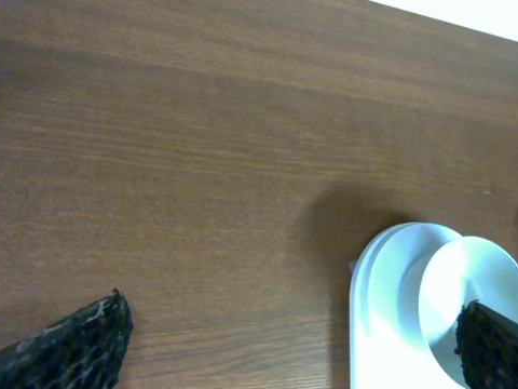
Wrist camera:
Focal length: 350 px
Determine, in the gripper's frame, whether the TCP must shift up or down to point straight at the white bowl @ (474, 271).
Down.
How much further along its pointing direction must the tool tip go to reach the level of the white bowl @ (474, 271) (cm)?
18.8 centimeters.
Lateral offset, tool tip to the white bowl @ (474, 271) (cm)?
Right: 16.1 centimeters.
